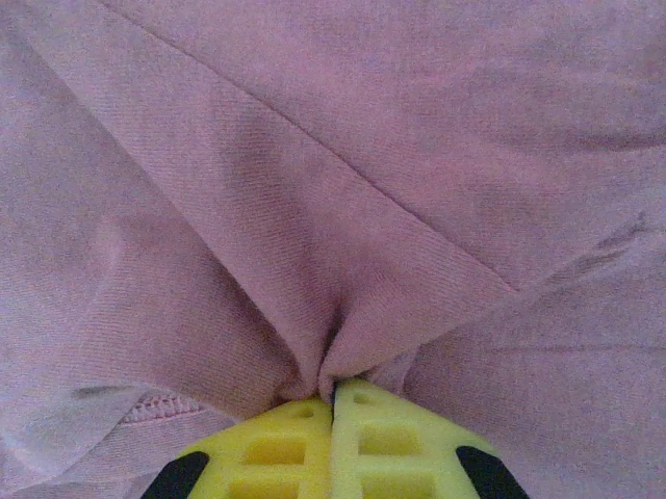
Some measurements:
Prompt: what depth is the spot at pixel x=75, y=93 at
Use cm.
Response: Roughly 9.1 cm

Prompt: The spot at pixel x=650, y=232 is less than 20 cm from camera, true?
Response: Yes

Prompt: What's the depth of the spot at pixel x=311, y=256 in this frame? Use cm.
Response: Roughly 8.9 cm

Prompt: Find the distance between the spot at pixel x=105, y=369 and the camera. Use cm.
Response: Roughly 8.6 cm

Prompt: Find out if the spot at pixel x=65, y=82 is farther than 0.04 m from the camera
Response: Yes

